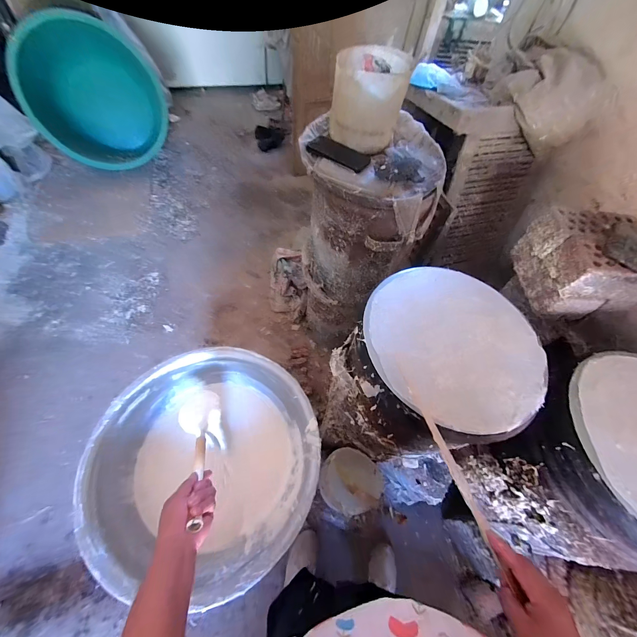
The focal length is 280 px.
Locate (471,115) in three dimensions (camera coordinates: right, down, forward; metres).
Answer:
(0.457, -0.603, 0.840)

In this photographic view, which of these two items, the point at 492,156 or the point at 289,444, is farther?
the point at 492,156

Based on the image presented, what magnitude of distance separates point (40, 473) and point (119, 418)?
2.935ft

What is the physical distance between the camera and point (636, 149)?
2.753 feet

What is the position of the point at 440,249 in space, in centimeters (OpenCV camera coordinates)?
(50.8, -28.7, 117.6)

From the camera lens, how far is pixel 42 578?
3.365ft

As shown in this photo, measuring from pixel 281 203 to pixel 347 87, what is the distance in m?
1.42

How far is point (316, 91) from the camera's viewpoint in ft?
5.81

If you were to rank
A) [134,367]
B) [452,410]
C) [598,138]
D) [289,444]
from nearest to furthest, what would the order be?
[452,410], [289,444], [598,138], [134,367]

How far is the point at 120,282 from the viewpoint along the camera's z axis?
1592mm

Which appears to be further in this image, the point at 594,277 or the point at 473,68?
the point at 473,68

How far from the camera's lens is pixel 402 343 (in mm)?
555

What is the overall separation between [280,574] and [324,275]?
106.4 centimetres

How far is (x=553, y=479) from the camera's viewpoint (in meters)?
0.55

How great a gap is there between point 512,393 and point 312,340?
1.05m

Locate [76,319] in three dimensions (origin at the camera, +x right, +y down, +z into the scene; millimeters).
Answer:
(-1257, 7, 1462)

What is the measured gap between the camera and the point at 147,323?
1.50m

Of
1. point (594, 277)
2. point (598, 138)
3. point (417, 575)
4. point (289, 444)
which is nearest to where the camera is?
point (594, 277)

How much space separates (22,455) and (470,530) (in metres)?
1.76

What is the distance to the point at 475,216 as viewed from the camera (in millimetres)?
1129

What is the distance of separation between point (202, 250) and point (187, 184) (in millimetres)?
698

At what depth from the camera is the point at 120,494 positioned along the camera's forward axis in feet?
2.18

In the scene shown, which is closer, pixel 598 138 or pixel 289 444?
pixel 289 444
